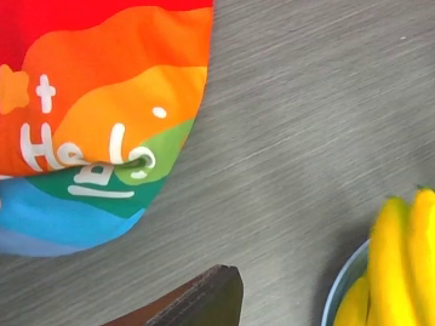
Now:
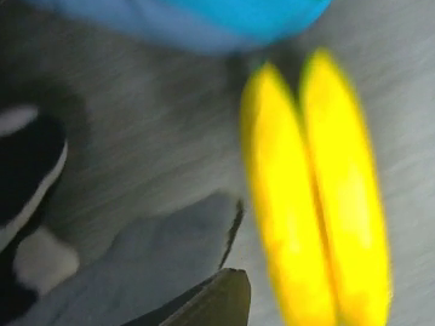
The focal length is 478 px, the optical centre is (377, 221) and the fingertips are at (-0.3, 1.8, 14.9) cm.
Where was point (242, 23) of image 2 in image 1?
[67, 236]
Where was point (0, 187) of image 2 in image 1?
out of view
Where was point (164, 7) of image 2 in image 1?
[1, 230]
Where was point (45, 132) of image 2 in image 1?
out of view
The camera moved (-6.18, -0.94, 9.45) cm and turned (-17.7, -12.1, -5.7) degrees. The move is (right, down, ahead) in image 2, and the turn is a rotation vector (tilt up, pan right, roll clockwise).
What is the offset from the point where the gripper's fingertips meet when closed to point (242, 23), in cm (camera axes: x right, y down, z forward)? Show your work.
Match in image 1: (67, 236)
Lens distortion: too large to triangulate
Depth ≈ 22.6 cm
Right of the camera = (x − centre x) × depth / focal length = (242 − 377) × 22.6 / 478 = -6.4 cm
Down from the camera = (y − centre y) × depth / focal length = (23 − 221) × 22.6 / 478 = -9.4 cm
From the fingertips = (right, down, depth) − fingertips = (-6.4, -9.4, 22.6) − (-0.3, 1.8, 14.9) = (-6.1, -11.2, 7.7) cm
If I closed now, would that point be between the fingertips? no
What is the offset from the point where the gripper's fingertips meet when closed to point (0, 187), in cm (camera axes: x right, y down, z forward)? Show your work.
Match in image 1: out of view, so can't triangulate
Depth ≈ 19.1 cm
Right of the camera ≈ -15.3 cm
Down from the camera ≈ -1.4 cm
From the fingertips = (right, down, depth) − fingertips = (-15.3, -1.4, 19.1) − (-0.3, 1.8, 14.9) = (-15.0, -3.2, 4.2) cm
If I closed now, would that point be between the fingertips? no
